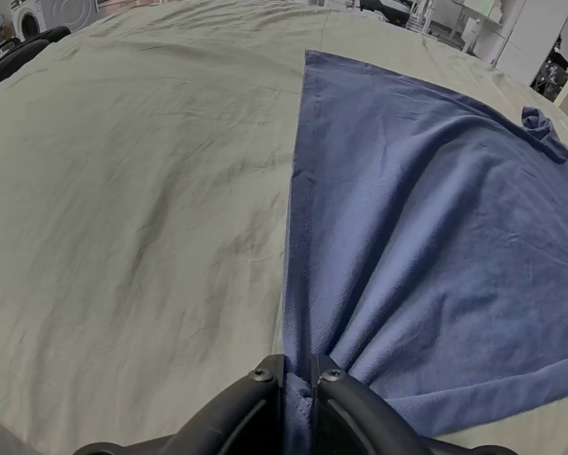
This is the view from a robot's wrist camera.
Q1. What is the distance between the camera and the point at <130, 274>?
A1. 15.3 cm

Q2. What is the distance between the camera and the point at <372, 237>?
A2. 17.6 cm

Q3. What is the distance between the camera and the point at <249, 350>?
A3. 13.6 cm

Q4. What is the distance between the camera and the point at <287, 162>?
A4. 22.0 cm

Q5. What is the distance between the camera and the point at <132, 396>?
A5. 11.3 cm

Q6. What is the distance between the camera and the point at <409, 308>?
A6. 15.1 cm

